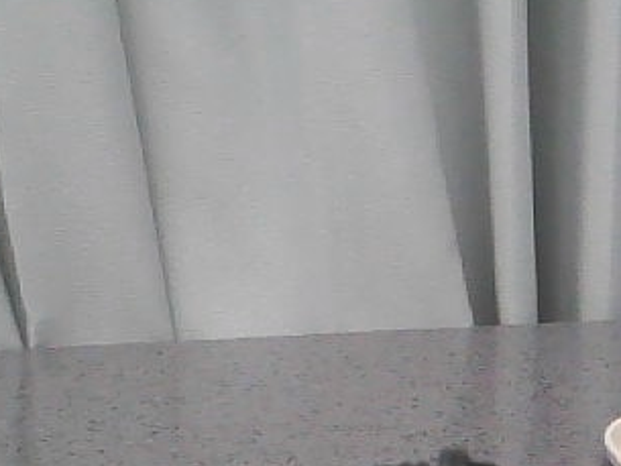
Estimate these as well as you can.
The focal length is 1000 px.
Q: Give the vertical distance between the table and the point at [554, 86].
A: approximately 14.8 cm
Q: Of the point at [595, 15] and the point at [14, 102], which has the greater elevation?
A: the point at [595, 15]
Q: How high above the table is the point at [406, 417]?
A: approximately 0.0 cm
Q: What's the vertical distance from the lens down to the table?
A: approximately 17.6 cm
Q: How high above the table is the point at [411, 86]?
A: approximately 15.2 cm
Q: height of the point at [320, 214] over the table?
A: approximately 7.7 cm
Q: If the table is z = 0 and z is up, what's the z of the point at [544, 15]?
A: approximately 19.3 cm
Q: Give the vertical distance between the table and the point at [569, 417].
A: approximately 0.0 cm
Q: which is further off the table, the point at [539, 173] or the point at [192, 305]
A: the point at [539, 173]
